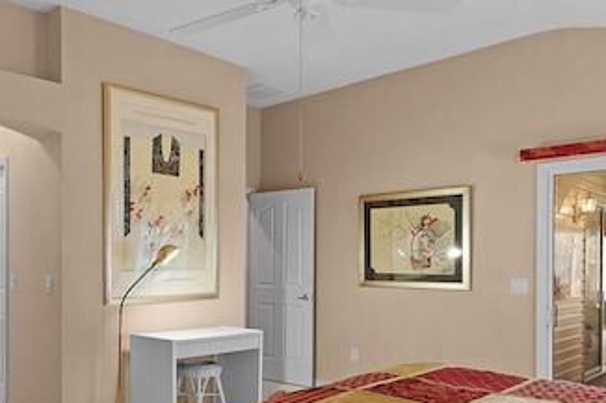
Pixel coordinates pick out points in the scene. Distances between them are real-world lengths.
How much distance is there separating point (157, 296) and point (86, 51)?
182 cm

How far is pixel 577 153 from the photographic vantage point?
182 inches

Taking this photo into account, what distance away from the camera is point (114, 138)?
4346 mm

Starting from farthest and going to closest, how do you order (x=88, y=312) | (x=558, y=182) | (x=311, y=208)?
(x=311, y=208), (x=558, y=182), (x=88, y=312)

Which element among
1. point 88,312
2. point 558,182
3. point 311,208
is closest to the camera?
point 88,312

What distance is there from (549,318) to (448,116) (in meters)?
1.81

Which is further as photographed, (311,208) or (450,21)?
(311,208)

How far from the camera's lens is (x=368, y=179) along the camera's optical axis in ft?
19.1

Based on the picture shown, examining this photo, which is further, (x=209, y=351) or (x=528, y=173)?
(x=528, y=173)

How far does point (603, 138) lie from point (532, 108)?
0.56 m

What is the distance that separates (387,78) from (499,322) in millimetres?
2342

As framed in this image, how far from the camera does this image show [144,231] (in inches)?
176

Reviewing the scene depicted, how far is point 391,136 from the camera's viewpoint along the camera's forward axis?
5694mm

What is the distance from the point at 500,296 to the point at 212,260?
230 centimetres

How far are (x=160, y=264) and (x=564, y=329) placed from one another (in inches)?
120

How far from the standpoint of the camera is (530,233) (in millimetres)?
4851

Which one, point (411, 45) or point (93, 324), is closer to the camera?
point (93, 324)

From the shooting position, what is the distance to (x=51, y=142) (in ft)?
13.5

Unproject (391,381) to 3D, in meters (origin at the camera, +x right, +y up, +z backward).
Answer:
(0.37, -0.77, -2.59)

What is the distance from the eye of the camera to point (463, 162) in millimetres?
5234

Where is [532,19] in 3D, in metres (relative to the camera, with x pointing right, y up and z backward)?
(1.55, 1.22, -4.60)

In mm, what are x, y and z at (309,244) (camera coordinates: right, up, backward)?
(51, -440, -6140)

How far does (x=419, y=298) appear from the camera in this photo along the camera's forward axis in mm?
5337
